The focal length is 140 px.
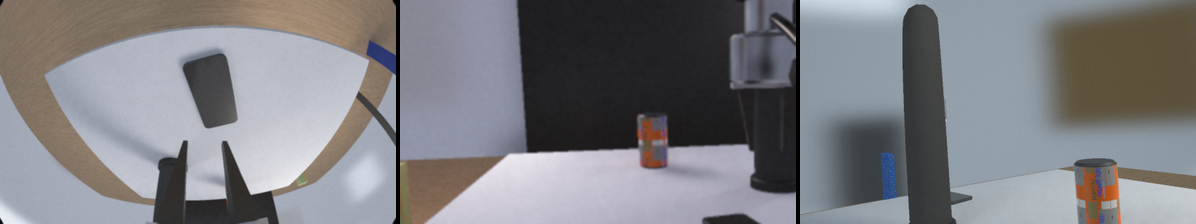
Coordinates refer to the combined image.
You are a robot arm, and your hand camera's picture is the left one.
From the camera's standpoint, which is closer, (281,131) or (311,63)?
(311,63)

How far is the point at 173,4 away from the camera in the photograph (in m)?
0.74

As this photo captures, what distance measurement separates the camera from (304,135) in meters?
0.33

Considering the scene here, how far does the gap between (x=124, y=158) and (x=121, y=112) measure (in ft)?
0.64

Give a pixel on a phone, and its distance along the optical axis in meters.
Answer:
(212, 89), 0.228 meters

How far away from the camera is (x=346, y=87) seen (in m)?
0.22

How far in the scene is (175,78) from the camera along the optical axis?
22.2 centimetres

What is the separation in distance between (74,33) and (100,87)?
1.24m

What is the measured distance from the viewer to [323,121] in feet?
0.98

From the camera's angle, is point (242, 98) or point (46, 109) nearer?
point (242, 98)

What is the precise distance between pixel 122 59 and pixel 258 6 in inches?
40.45

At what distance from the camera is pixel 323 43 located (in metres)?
0.17

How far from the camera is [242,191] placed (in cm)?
8.9

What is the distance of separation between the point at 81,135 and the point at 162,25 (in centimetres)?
86.8

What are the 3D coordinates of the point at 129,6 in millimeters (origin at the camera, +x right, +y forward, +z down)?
(-489, 716, -761)

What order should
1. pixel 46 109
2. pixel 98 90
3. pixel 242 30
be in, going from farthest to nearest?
pixel 46 109 → pixel 98 90 → pixel 242 30

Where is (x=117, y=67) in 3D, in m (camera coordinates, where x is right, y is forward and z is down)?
(-0.137, 0.203, -0.076)

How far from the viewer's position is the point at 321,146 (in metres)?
0.39
